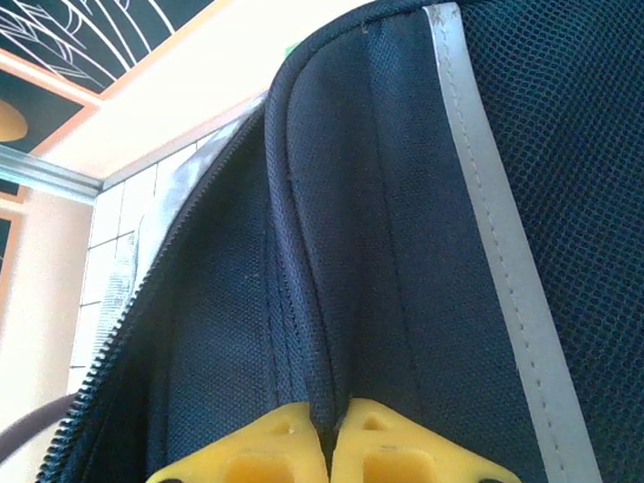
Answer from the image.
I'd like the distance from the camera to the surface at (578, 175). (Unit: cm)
12.3 centimeters
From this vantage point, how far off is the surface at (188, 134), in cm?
66.9 centimeters
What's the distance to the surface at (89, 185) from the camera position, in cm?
85.7 centimeters
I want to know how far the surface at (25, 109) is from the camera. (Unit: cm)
65.2 centimeters
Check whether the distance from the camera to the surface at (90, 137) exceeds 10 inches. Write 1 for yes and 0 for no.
1
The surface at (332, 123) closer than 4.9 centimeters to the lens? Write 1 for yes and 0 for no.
0
